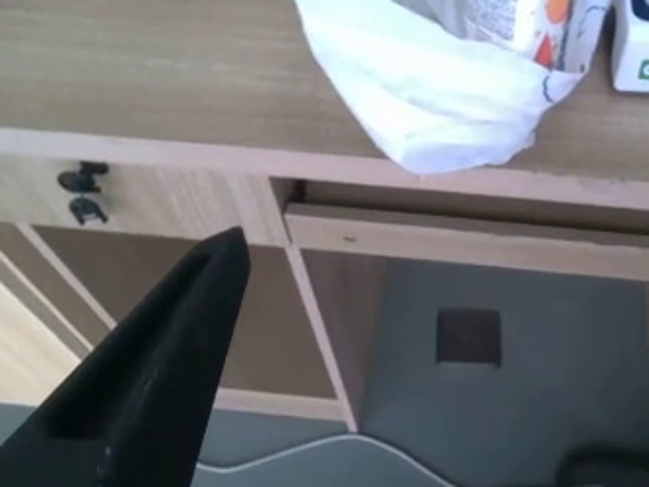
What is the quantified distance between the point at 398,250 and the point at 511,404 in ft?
1.98

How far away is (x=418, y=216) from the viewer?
1.851ft

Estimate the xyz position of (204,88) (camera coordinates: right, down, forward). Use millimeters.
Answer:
(-91, -121, 539)

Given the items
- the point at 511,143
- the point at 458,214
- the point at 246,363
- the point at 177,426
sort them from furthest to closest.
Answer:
the point at 246,363, the point at 458,214, the point at 511,143, the point at 177,426

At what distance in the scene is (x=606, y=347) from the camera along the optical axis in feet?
3.67

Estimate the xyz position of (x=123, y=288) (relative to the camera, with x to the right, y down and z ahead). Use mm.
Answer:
(-253, 59, 889)

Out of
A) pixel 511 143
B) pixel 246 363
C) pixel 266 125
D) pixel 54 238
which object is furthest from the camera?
pixel 246 363

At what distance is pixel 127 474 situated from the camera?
0.09 m

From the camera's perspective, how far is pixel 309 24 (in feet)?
1.43

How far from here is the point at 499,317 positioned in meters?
1.17

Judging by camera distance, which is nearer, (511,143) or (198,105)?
(511,143)

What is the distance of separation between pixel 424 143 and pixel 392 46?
65mm

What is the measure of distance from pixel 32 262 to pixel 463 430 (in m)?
0.68

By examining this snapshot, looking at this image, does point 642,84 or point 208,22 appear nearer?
point 642,84

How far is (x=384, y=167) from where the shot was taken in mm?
479

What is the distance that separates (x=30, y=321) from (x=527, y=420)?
29.44 inches

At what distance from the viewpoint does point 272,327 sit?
109.9cm

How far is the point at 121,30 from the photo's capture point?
0.59 m

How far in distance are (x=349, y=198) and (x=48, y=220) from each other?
29.1cm

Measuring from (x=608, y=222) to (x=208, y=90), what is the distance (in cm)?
34.6

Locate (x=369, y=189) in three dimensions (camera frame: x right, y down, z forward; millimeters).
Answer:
(40, -47, 572)

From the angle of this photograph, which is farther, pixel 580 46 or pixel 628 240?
pixel 628 240

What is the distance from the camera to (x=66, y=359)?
36.92 inches
